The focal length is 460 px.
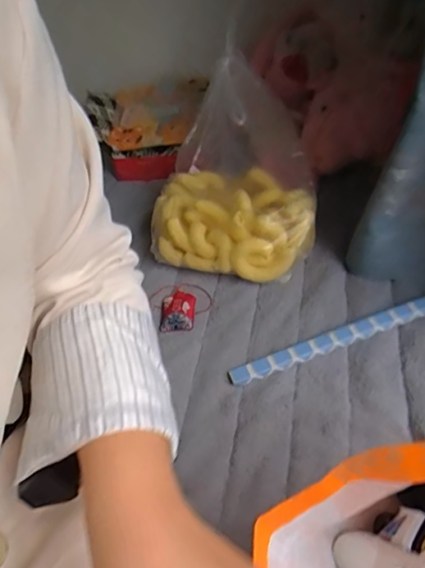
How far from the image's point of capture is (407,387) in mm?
636

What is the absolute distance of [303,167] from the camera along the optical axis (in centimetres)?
75.9

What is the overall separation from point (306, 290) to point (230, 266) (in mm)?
133

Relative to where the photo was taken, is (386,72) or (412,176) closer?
(412,176)

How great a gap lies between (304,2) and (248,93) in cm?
40.5

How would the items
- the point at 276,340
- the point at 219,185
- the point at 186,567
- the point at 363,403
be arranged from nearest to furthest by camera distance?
the point at 186,567
the point at 363,403
the point at 276,340
the point at 219,185

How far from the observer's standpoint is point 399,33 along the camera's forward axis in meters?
0.88

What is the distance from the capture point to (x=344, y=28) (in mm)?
996

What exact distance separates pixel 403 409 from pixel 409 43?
66.8cm

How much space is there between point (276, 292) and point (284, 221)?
0.410 ft

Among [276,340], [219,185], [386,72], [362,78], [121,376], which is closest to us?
[121,376]

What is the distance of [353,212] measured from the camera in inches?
33.77

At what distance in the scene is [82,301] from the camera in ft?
0.99

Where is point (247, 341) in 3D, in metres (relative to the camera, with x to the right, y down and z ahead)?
(0.055, 0.090, 0.726)

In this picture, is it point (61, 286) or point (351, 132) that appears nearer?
point (61, 286)

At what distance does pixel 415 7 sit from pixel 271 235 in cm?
51.8

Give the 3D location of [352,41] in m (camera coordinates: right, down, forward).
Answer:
(0.299, -0.519, 0.983)

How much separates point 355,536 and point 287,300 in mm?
377

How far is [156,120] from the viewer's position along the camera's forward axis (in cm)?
105.1

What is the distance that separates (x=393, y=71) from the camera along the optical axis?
0.88 m

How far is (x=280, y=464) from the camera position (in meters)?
0.59

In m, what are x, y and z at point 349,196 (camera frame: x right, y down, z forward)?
(0.258, -0.166, 0.873)

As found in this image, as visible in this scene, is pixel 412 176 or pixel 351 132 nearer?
pixel 412 176
